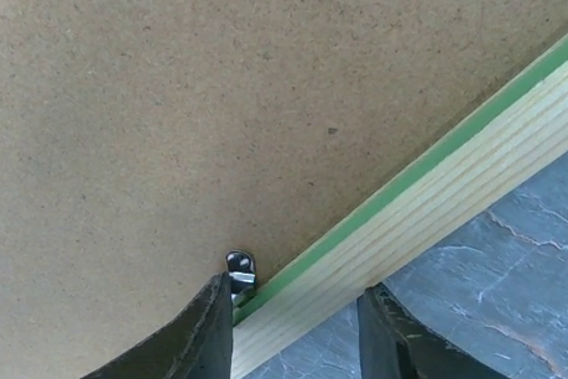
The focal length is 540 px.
Prompt: Distance-wise, which is closer to the fingertips: the hardboard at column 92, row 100 or the small metal clip at column 238, row 259?
Response: The small metal clip

